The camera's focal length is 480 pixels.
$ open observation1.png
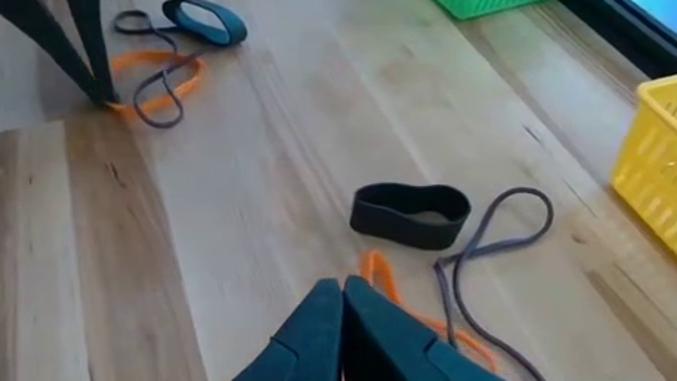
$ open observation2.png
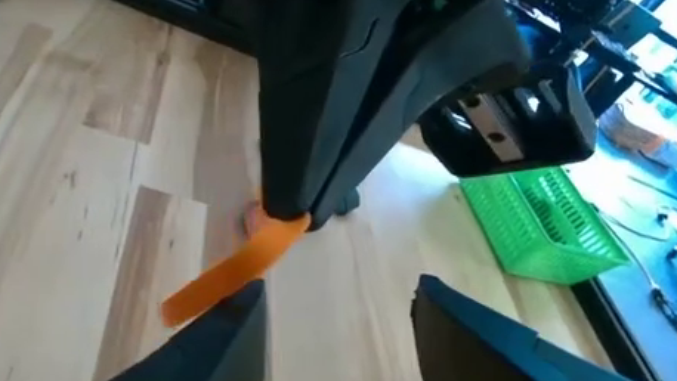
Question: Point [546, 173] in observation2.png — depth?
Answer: 0.538 m

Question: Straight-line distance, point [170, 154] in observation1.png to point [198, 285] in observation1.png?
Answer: 0.082 m

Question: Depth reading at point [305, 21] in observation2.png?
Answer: 0.119 m

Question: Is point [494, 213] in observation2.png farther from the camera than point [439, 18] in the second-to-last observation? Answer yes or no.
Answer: yes

